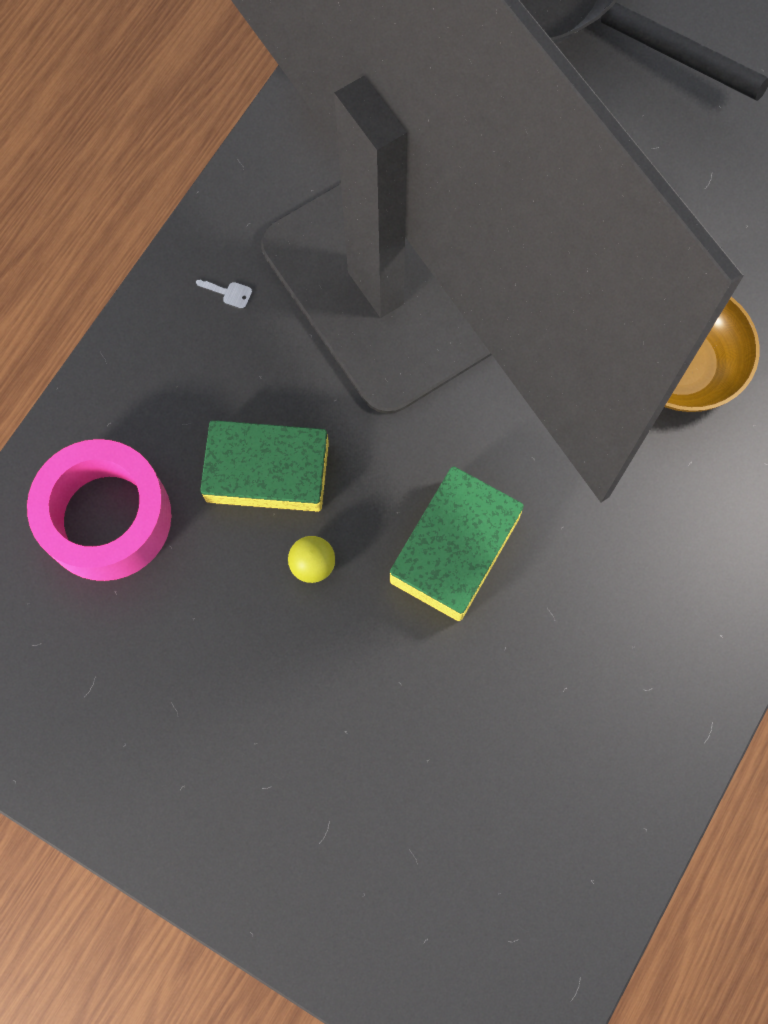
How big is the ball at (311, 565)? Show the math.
True size ≈ 3.8 cm
Edge pixels: (311, 536), (311, 582)
Size in pixels = 582 - 536 = 46 px
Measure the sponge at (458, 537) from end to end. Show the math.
True size ≈ 11.1 cm
Edge pixels: (423, 600), (488, 485)
Size in pixels = √((488 - 423)² + (600 - 485)²) = 132 px
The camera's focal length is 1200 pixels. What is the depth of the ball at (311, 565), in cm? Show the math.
Distance from the camera = focal length · true size / size in pixels = 1200 · 3.8 / 46 = 99.1 cm
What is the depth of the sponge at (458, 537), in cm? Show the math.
Distance from the camera = focal length · true size / size in pixels = 1200 · 11.1 / 132 = 100.9 cm
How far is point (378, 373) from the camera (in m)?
1.072
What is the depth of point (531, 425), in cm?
106.8
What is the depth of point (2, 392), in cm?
206.2
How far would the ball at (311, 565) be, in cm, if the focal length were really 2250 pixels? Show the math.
Distance from the camera = focal length · true size / size in pixels = 2250 · 3.8 / 46 = 185.9 cm
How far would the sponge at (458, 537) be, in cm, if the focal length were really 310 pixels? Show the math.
Distance from the camera = focal length · true size / size in pixels = 310 · 11.1 / 132 = 26.1 cm
